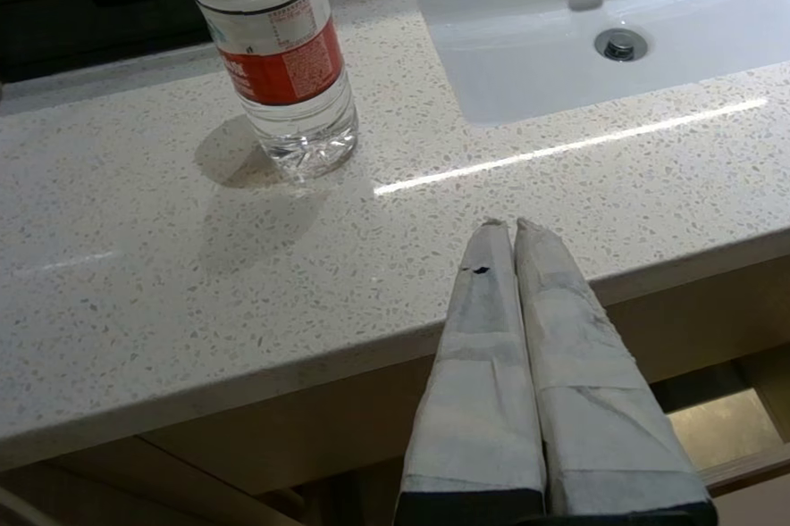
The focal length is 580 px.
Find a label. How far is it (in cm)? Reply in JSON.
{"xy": [278, 44], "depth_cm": 29.0}
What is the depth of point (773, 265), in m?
0.43
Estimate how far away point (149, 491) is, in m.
0.50
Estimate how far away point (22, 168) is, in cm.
38.7
